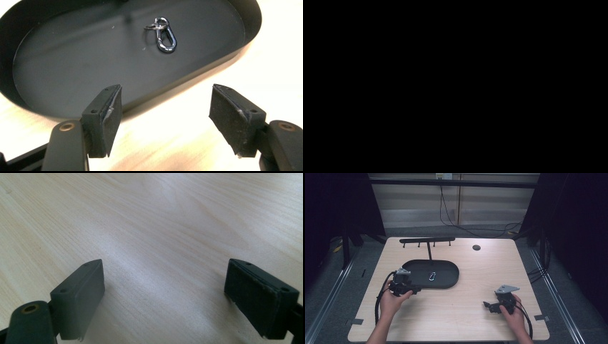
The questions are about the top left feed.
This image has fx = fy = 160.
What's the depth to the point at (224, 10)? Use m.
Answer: Roughly 0.228 m.
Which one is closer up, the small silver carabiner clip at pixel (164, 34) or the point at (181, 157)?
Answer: The point at (181, 157).
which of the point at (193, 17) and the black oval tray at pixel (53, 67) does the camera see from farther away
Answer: The point at (193, 17).
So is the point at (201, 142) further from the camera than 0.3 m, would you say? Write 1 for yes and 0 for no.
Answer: 0
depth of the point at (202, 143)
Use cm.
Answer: Roughly 15.0 cm.
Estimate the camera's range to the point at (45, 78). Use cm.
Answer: Roughly 15.5 cm.
